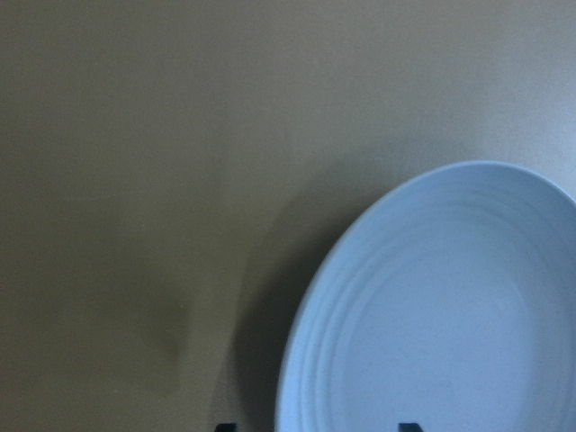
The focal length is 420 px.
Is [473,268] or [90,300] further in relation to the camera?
[473,268]

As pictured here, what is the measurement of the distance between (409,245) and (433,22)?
0.402ft

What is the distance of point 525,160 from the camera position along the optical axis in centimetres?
25.4

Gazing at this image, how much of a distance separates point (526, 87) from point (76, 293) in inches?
10.58

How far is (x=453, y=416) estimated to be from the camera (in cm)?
22.9

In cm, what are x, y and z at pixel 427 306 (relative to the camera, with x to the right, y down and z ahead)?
(7.3, 4.7, 22.2)

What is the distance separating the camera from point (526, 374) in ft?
0.821

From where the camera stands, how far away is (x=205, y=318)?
180 mm

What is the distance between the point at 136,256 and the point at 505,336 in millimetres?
209

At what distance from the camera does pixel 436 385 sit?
22.4 centimetres

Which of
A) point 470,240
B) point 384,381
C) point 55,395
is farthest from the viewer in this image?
point 470,240

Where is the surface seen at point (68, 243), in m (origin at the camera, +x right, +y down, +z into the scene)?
(-0.084, 0.010, 0.160)

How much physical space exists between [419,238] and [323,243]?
0.054 meters

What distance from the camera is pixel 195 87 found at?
0.179 metres

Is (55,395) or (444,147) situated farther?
(444,147)

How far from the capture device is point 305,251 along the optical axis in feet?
0.649

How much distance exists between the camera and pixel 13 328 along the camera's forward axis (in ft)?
0.503

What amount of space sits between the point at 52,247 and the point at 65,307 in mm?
24

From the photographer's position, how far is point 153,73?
0.173 m

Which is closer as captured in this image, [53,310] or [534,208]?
[53,310]

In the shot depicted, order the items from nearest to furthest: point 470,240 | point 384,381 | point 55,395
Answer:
point 55,395, point 384,381, point 470,240

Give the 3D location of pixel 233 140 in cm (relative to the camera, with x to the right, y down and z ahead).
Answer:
(-2.4, -3.4, 18.5)

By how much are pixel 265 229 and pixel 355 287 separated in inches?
2.06
